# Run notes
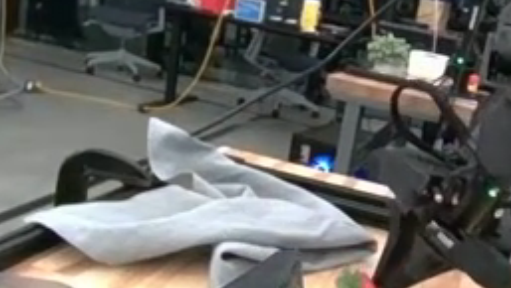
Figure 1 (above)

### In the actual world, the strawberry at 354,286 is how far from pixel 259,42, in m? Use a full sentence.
A straight line from the strawberry at 354,286 to pixel 259,42 would be 4.63m long.

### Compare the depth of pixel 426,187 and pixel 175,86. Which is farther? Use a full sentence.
Checking pixel 426,187 against pixel 175,86, the farther from the camera turns out to be pixel 175,86.

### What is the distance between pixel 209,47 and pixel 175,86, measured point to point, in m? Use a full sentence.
Pixel 209,47 and pixel 175,86 sit about 0.42m from each other.

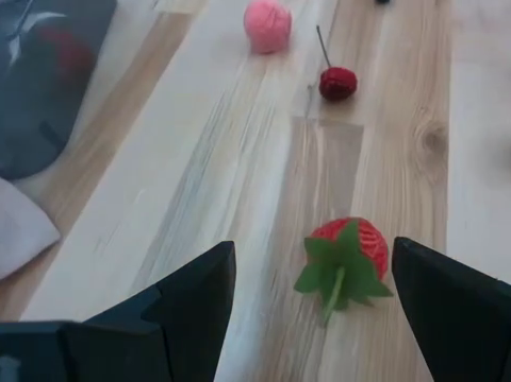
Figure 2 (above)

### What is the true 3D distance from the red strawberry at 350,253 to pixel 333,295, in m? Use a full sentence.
Going straight from the red strawberry at 350,253 to pixel 333,295 covers 0.02m.

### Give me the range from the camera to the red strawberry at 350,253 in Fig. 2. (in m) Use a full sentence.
Along the camera's viewing axis, the red strawberry at 350,253 in Fig. 2 is 0.12m out.

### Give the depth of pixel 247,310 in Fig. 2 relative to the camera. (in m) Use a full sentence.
The camera's distance to pixel 247,310 in Fig. 2 comes out to 0.14m.

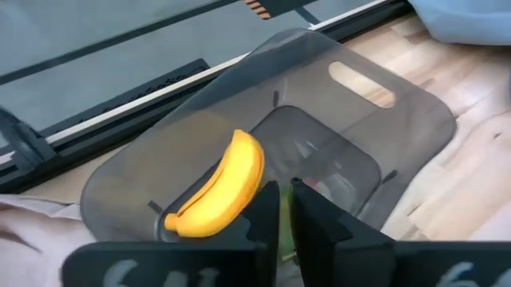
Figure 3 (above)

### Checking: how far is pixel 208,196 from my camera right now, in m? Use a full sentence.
The picture puts pixel 208,196 at a depth of 0.19m.

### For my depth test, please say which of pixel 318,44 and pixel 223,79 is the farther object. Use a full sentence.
Comparing pixel 223,79 and pixel 318,44, the more distant object is pixel 223,79.

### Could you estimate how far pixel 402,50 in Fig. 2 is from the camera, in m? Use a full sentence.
The depth at pixel 402,50 in Fig. 2 is 0.21m.

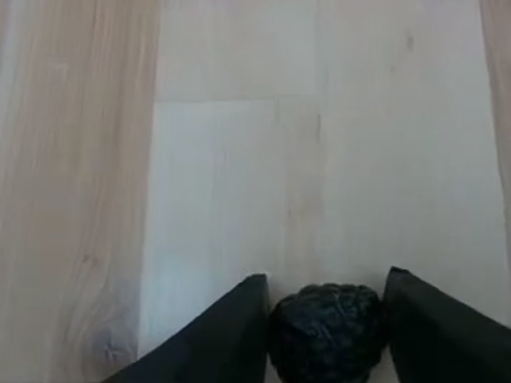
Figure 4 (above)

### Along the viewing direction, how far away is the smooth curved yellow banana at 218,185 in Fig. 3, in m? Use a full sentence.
The picture puts the smooth curved yellow banana at 218,185 in Fig. 3 at a depth of 0.19m.

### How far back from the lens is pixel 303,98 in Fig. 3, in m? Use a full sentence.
Pixel 303,98 in Fig. 3 has a depth from the camera of 0.26m.

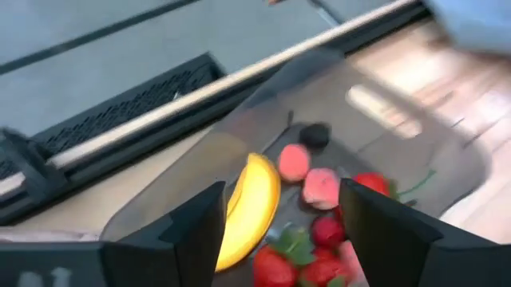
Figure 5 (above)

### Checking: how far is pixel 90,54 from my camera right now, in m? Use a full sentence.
From the look of it, pixel 90,54 is 1.48m from the camera.

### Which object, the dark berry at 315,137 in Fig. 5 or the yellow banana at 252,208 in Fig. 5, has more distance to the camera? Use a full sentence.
Of the dark berry at 315,137 in Fig. 5 and the yellow banana at 252,208 in Fig. 5, the one with the larger depth is the dark berry.

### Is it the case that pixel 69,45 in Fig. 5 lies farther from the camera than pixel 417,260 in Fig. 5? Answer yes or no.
yes

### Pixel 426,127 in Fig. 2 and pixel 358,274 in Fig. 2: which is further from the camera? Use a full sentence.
Comparing pixel 426,127 in Fig. 2 with pixel 358,274 in Fig. 2, the object at greater depth is pixel 426,127 in Fig. 2.

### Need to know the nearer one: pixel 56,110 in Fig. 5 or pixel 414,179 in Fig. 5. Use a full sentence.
Depth-wise, of pixel 56,110 in Fig. 5 and pixel 414,179 in Fig. 5, the nearer is pixel 414,179 in Fig. 5.

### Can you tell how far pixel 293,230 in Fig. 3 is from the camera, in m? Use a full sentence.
Pixel 293,230 in Fig. 3 sits 0.09m from the camera.

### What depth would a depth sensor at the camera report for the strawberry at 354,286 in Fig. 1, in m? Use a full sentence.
The strawberry at 354,286 in Fig. 1 is at a depth of 0.59m.

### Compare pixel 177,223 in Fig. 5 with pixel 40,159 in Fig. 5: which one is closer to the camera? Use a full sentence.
In the depth comparison of pixel 177,223 in Fig. 5 and pixel 40,159 in Fig. 5, the closer one is pixel 177,223 in Fig. 5.

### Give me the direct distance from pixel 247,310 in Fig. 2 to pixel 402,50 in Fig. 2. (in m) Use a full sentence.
The estimated distance from pixel 402,50 in Fig. 2 to pixel 247,310 in Fig. 2 is 0.18m.

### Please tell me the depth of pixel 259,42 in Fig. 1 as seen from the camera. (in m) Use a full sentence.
The distance between the lens and pixel 259,42 in Fig. 1 is 5.12m.

